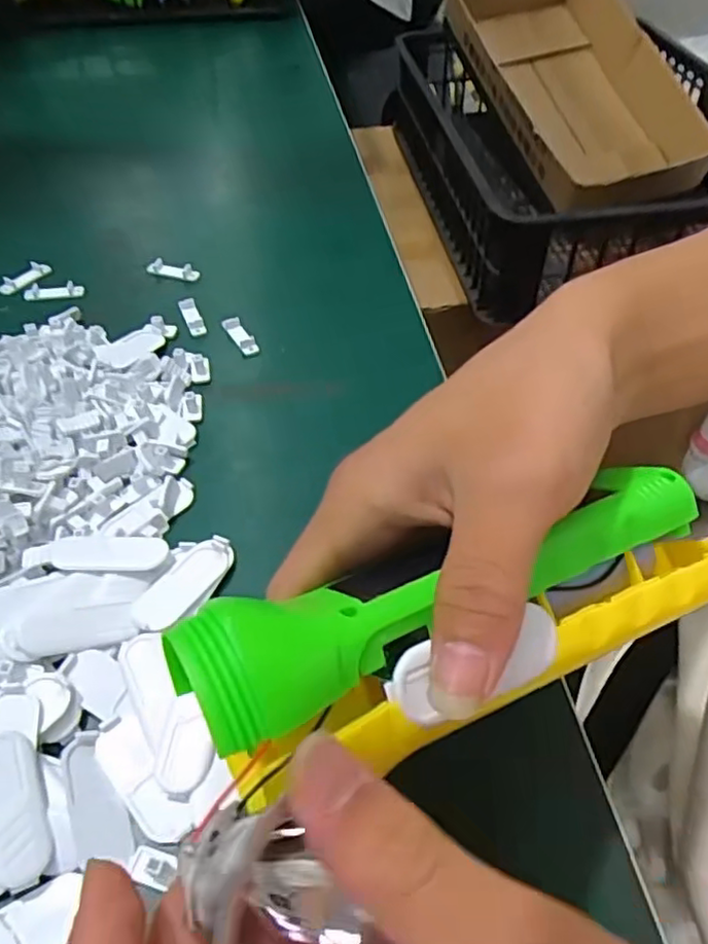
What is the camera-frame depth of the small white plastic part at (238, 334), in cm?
40.7
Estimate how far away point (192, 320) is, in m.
0.416
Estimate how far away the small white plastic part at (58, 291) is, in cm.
44.1
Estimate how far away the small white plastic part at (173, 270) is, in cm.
45.6
